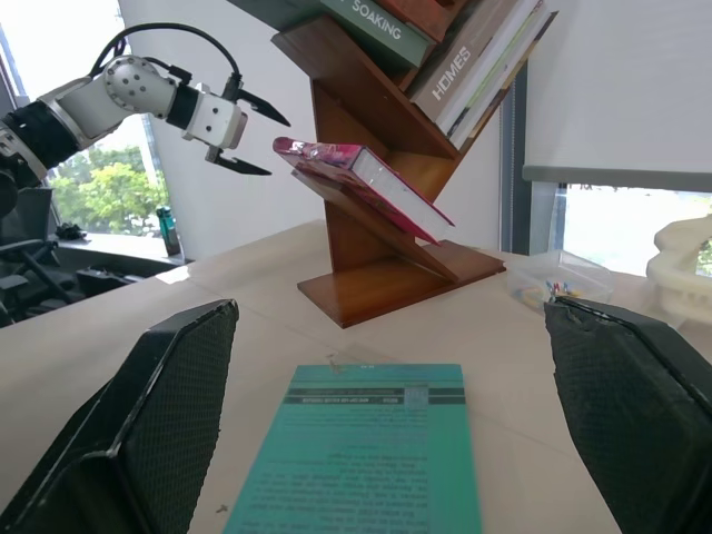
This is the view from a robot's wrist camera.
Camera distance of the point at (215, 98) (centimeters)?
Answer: Approx. 47.7 cm.
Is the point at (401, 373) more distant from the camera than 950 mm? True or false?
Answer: False.
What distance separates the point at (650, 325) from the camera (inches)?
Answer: Approx. 3.0 in.
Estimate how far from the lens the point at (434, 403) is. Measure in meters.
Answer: Approx. 0.373 m.
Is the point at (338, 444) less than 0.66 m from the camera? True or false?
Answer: True.
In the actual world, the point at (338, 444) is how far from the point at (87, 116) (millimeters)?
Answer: Approx. 401 mm.
